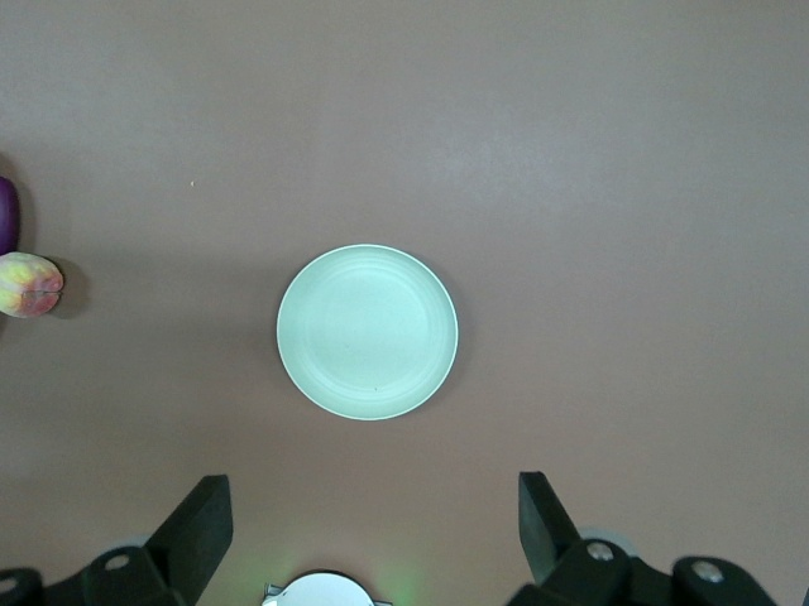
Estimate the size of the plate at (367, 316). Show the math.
Actual size ~ 22.2 cm
Edges: (277, 332), (456, 332)
Size in pixels = 456 - 277 = 179 px
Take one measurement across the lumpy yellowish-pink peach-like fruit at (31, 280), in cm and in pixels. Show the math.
Actual size ~ 7.7 cm
Edges: (31, 254), (31, 317)
Size in pixels = 317 - 254 = 63 px
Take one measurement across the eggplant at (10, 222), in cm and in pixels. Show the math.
Actual size ~ 8.5 cm
Edges: (10, 181), (10, 251)
Size in pixels = 251 - 181 = 70 px
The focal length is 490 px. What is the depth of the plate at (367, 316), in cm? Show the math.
Depth = focal length * actual size / size in pixels = 490 * 22.2 / 179 = 60.8 cm
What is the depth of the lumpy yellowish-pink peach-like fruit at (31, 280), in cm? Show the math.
Depth = focal length * actual size / size in pixels = 490 * 7.7 / 63 = 59.9 cm
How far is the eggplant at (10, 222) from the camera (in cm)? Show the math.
Depth = focal length * actual size / size in pixels = 490 * 8.5 / 70 = 59.5 cm
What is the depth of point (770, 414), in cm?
64.1
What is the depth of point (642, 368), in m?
0.632
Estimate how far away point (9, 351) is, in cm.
64.2
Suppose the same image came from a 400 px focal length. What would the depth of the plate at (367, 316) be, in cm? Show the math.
Depth = focal length * actual size / size in pixels = 400 * 22.2 / 179 = 49.6 cm
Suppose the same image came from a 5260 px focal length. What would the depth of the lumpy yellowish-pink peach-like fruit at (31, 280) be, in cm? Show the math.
Depth = focal length * actual size / size in pixels = 5260 * 7.7 / 63 = 642.9 cm
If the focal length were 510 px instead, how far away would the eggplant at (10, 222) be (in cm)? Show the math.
Depth = focal length * actual size / size in pixels = 510 * 8.5 / 70 = 61.9 cm
